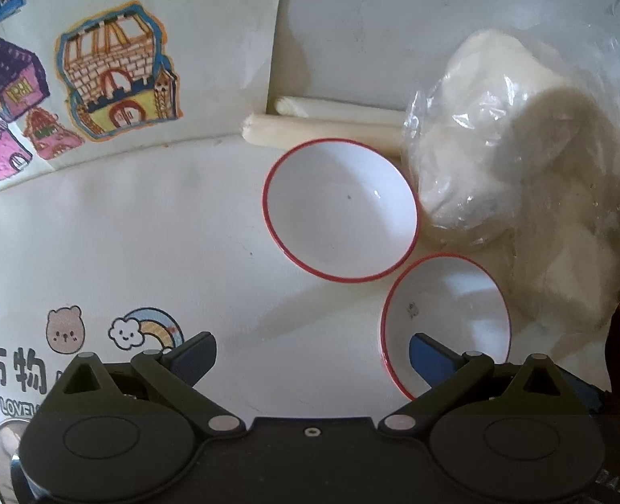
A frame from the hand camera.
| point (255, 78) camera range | 6.6 inches |
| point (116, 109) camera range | 6.2 inches |
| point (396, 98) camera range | 7.9 inches |
